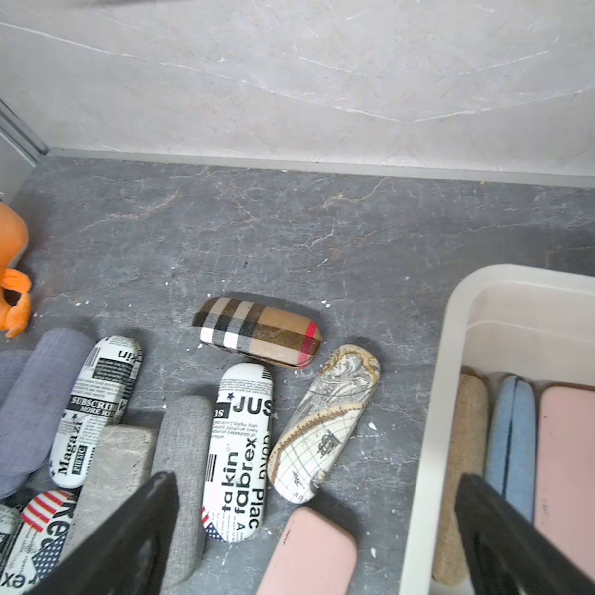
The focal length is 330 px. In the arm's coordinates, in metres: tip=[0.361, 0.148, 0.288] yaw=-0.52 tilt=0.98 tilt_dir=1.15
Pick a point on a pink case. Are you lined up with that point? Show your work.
Pink case: pixel (590, 489)
Where the gripper would land if lowered straight down: (359, 494)
Gap right in the image ≈ 0.177 m
Gap up in the image ≈ 0.005 m
Image right, in the arm's axes = (cos(yaw), sin(yaw)) = (cos(-0.52), sin(-0.52)) = (0.868, -0.497)
Image up, in the arm's axes = (-sin(yaw), cos(yaw)) = (0.497, 0.868)
Move = gap right × image right + gap up × image up = 0.177 × (0.868, -0.497) + 0.005 × (0.497, 0.868) = (0.156, -0.084) m
New position = tip + move = (0.361, 0.148) + (0.156, -0.084) = (0.517, 0.064) m
Distance to move = √(0.156² + (-0.084)²) = 0.177 m
Lined up (within 0.02 m)? 0.177 ≥ 0.02, so no
